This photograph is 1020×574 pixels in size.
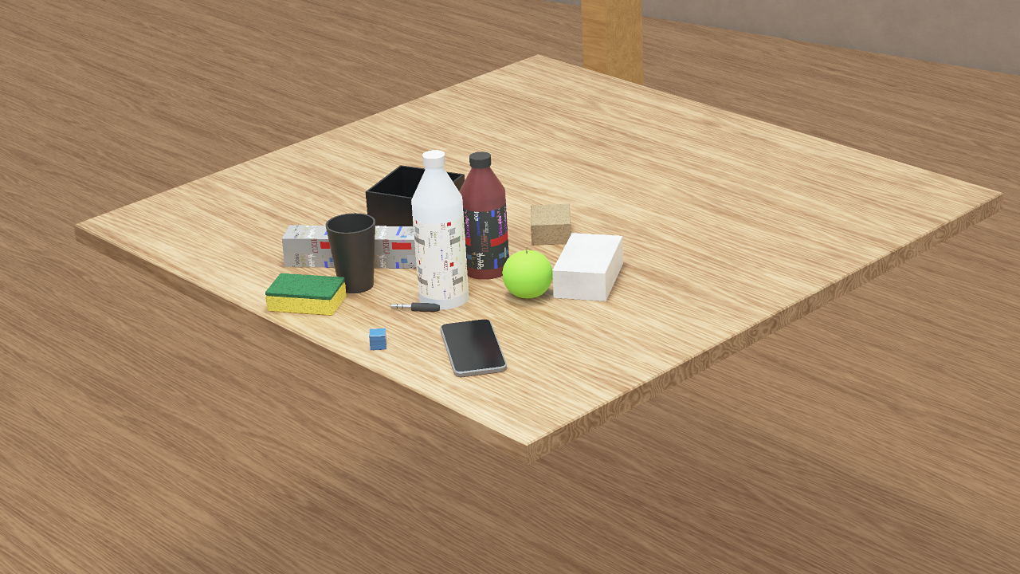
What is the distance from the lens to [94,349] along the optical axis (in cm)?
467.6

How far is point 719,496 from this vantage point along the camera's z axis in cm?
396.3

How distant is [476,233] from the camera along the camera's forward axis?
2.799 m

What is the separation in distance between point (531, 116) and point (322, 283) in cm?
74.1

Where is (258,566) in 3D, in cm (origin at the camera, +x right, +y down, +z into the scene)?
(-47.8, 53.0, 382.2)

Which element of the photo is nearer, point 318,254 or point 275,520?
point 318,254

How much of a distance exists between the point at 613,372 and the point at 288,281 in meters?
0.505

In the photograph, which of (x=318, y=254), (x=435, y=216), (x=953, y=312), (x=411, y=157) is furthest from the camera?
(x=953, y=312)

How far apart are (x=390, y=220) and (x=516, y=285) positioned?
31.6 centimetres

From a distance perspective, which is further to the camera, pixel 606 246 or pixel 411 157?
pixel 411 157

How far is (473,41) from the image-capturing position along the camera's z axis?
6.519m

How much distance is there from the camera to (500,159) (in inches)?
127.01

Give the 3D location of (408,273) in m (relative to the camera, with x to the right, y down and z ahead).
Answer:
(-0.144, -0.019, 2.858)

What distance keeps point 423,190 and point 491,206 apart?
12.9 cm

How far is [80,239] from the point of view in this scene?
308.0cm

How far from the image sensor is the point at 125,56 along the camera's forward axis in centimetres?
656.7

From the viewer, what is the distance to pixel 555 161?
3208mm
